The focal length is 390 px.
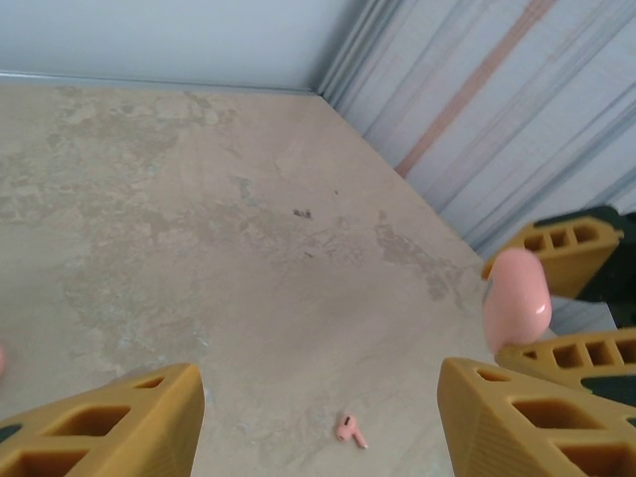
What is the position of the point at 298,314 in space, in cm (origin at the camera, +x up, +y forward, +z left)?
(-8.3, 41.0, 1.6)

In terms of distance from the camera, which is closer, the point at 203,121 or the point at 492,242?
the point at 203,121

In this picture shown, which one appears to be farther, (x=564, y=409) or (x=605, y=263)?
(x=605, y=263)

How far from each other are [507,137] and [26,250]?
0.730 m

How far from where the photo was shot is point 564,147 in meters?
0.651

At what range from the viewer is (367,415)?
36.9 centimetres

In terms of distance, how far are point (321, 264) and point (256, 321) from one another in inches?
5.14

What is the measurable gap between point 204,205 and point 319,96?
491 mm

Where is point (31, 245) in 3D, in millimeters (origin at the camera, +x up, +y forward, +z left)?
(-8, 316, 234)

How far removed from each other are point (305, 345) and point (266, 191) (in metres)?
0.225

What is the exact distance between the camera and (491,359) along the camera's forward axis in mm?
525

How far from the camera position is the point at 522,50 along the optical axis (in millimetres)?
656

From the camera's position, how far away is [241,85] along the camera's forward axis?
0.801 meters

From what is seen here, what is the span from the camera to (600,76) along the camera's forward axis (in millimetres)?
602

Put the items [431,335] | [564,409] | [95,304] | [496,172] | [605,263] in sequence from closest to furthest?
[564,409]
[605,263]
[95,304]
[431,335]
[496,172]

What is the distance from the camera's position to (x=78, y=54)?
54.7 cm

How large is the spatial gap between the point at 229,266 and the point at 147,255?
0.081m

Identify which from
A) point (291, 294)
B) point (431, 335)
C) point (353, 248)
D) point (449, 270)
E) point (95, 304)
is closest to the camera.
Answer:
point (95, 304)

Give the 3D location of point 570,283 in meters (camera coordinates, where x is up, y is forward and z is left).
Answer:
(-0.027, 0.217, -0.145)

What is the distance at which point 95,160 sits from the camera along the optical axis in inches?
16.17

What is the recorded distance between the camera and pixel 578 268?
20.5 cm

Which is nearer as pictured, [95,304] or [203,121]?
[95,304]

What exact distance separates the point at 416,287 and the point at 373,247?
8.3cm
